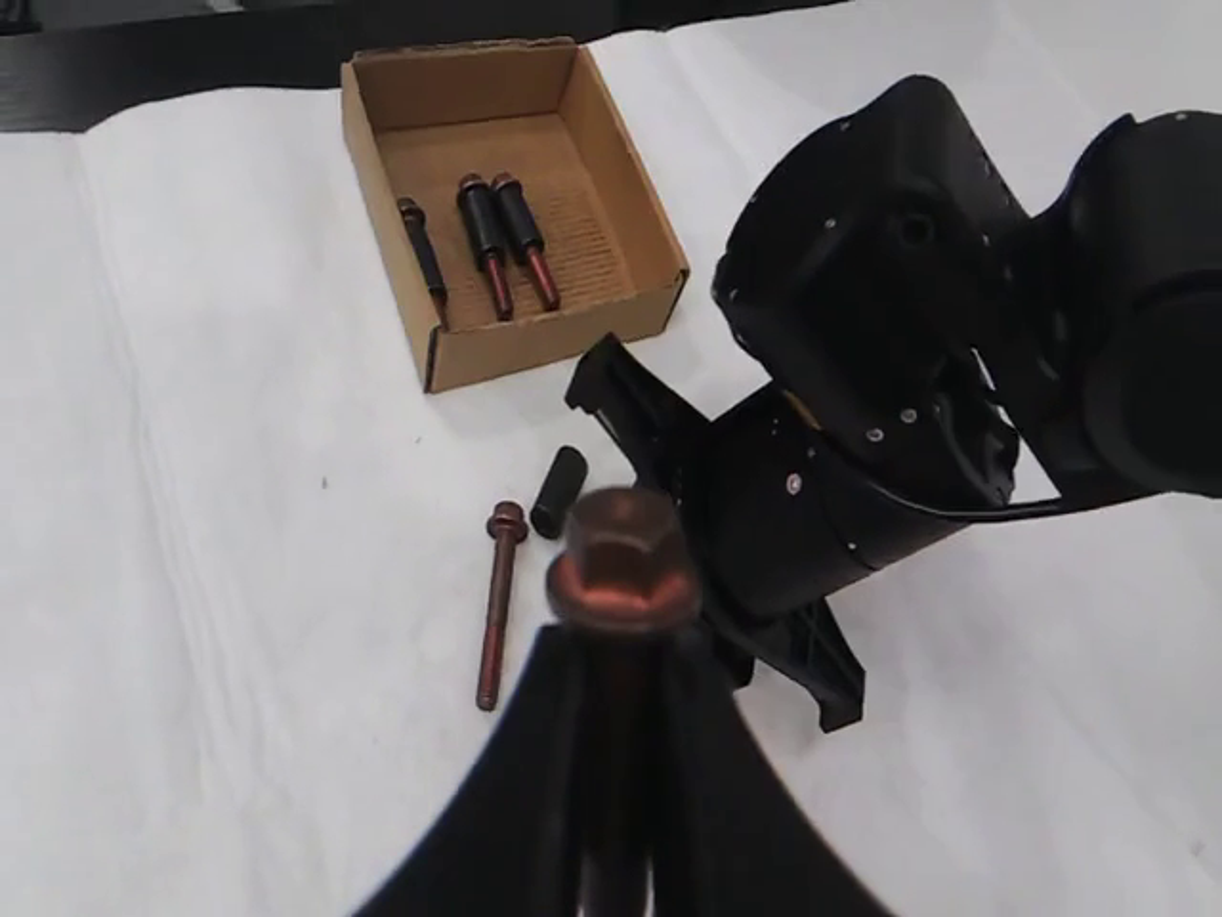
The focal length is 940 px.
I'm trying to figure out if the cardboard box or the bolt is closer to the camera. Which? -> bolt
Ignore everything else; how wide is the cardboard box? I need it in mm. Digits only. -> 133
